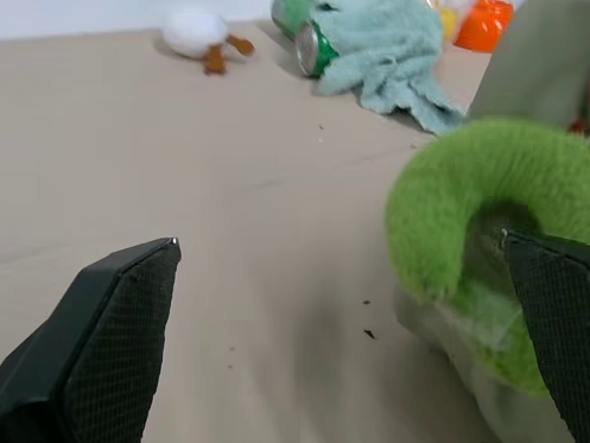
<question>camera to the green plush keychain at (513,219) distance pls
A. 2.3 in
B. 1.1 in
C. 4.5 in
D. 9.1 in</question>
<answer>C. 4.5 in</answer>
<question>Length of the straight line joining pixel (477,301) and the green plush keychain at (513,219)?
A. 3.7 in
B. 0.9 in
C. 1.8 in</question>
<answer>B. 0.9 in</answer>
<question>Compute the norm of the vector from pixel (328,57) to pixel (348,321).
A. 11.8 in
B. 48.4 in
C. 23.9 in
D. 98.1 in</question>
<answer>A. 11.8 in</answer>
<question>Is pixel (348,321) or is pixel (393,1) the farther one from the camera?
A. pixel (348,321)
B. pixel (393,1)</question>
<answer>B. pixel (393,1)</answer>
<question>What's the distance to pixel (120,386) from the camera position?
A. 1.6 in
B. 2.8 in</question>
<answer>B. 2.8 in</answer>
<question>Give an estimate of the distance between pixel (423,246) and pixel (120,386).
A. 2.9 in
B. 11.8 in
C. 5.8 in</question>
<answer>A. 2.9 in</answer>
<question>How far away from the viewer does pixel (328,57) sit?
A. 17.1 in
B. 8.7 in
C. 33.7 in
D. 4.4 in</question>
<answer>A. 17.1 in</answer>
